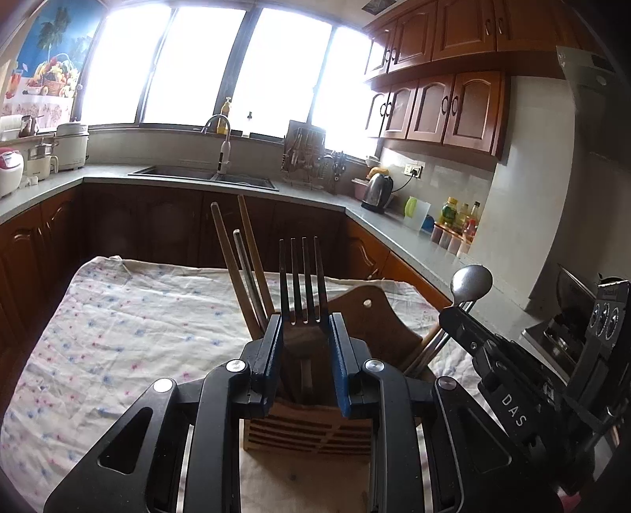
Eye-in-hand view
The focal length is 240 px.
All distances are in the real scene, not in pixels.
The straight-line distance between point (232, 190) and point (423, 272) is 0.866 meters.
Between point (224, 57) and point (488, 140), the more distant from the lens is point (224, 57).
Measured from the camera, point (423, 272) is 0.683 meters away.
A straight line from point (244, 94) to point (213, 307) would be 1.713 meters long.
